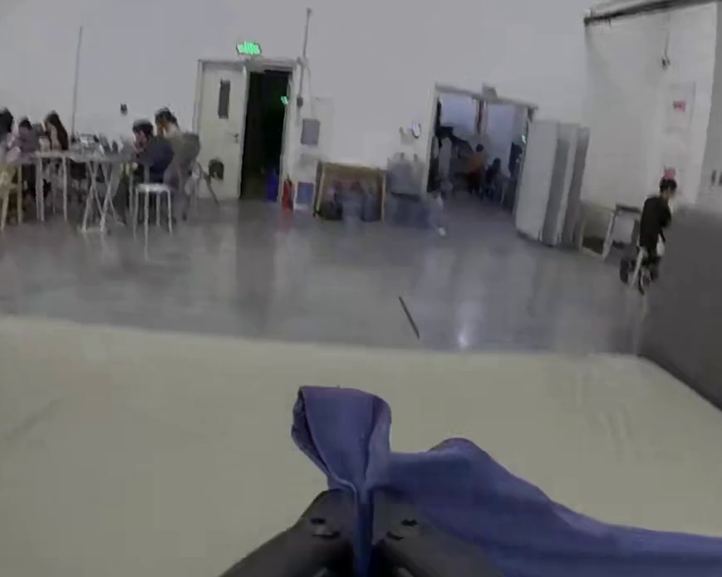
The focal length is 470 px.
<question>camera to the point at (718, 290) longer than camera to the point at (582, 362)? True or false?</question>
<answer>False</answer>
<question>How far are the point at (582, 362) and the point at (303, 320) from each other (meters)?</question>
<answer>1.77</answer>
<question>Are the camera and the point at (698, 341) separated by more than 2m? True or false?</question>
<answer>False</answer>
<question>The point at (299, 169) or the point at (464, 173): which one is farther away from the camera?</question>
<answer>point at (464, 173)</answer>
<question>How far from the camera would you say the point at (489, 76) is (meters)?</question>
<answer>6.78</answer>
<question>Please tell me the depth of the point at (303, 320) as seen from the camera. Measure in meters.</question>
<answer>2.76</answer>
